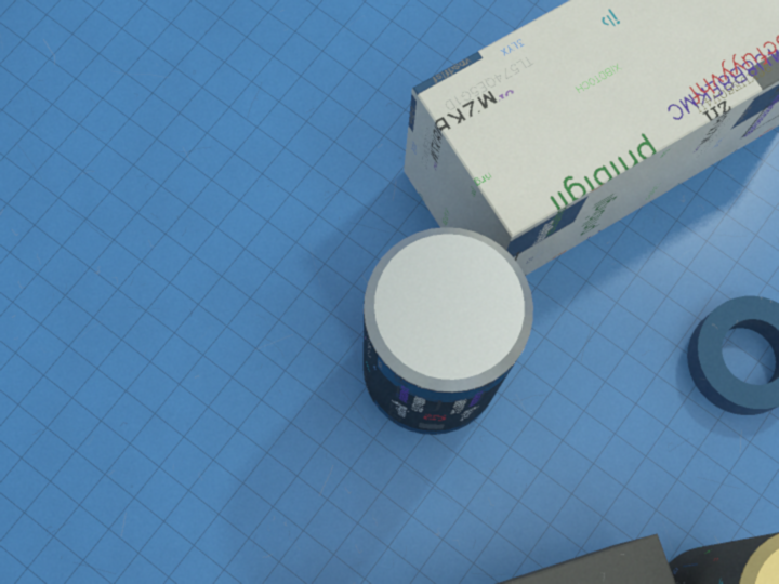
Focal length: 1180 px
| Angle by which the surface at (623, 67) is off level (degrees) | 0 degrees |
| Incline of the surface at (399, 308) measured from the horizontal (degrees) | 0 degrees |
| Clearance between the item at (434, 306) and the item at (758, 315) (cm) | 9.3 cm |
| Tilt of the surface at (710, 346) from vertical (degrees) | 90 degrees |
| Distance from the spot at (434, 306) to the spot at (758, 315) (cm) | 19.3 cm |
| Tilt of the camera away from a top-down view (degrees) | 15 degrees |
